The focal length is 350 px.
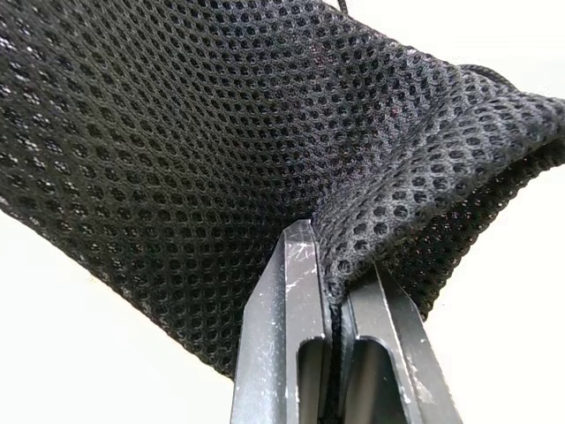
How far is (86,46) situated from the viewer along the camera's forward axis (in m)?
0.074

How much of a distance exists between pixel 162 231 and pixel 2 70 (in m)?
0.042

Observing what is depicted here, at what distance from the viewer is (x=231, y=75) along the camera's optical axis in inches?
4.45

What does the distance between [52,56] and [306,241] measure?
0.209ft

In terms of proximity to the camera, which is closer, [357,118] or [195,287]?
[195,287]

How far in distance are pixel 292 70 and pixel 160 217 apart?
2.59 inches

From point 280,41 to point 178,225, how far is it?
0.228 ft

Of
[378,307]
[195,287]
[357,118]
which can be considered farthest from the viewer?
[357,118]

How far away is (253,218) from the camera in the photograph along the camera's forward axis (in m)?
0.102

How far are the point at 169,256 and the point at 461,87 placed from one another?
0.255ft

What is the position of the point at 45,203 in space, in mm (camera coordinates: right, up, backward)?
(-46, 2, -66)

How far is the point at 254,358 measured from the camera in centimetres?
5.7

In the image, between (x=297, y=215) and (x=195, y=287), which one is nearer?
(x=195, y=287)

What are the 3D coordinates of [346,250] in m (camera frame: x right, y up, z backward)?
(0.012, -0.007, -0.065)

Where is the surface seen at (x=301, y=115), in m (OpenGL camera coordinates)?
(0.006, 0.032, -0.113)

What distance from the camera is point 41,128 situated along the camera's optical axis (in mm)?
66

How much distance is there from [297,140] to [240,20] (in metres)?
0.044

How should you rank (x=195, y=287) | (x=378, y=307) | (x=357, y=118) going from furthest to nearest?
(x=357, y=118)
(x=195, y=287)
(x=378, y=307)

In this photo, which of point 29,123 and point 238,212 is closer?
point 29,123

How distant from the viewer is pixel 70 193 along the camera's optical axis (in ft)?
0.222

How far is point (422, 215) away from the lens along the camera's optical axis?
0.203 feet

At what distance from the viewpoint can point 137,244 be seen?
74 millimetres

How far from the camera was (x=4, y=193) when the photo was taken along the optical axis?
2.50 inches
